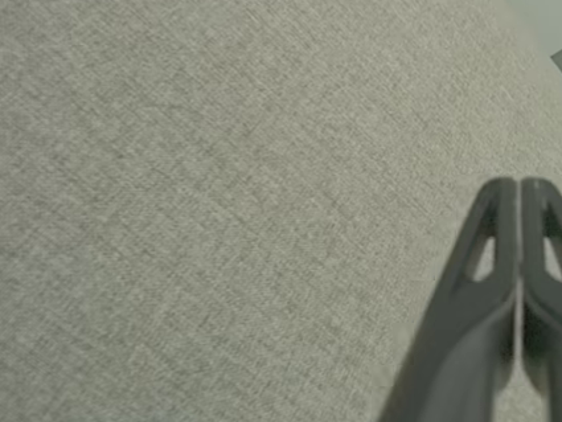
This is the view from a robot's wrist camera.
As the crow flies, the surface at 307,74 to the surface at 438,168 is 6.7 centimetres.
The surface at 378,269 lies at roughly 22.2 centimetres from the camera.
The direct distance between the surface at 65,175 and the surface at 378,269 works out to 9.7 centimetres.
